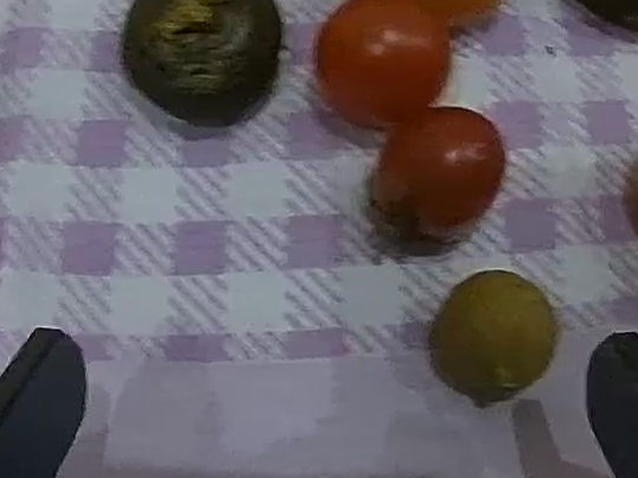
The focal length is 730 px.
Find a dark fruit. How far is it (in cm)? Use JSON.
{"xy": [202, 34], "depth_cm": 15.8}
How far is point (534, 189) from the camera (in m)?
0.170
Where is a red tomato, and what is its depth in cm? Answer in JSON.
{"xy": [380, 45], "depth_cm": 15.5}
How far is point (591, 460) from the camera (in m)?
0.142
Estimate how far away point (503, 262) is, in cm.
16.2
